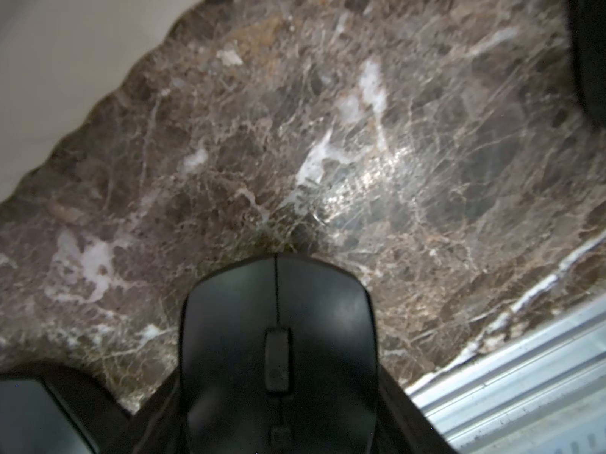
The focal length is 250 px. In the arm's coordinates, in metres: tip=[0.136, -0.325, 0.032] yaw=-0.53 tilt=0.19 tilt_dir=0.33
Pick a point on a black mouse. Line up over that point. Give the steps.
Black mouse: at (39, 409)
Where the gripper would land: (275, 332)
Offset right in the image ≈ -0.092 m
Offset up in the image ≈ -0.015 m
Image right, in the arm's axes = (cos(yaw), sin(yaw)) = (cos(-0.53), sin(-0.53)) = (0.863, -0.506)
Image up, in the arm's axes = (-sin(yaw), cos(yaw)) = (0.506, 0.863)
Move = offset right × image right + offset up × image up = -0.092 × (0.863, -0.506) + (-0.015) × (0.506, 0.863) = (-0.087, 0.034) m
Target = tip + move = (0.136, -0.325) + (-0.087, 0.034) = (0.049, -0.291) m
Distance to move = √((-0.087)² + 0.034²) = 0.093 m
Lined up before moving (within 0.02 m)? 0.093 ≥ 0.02, so no
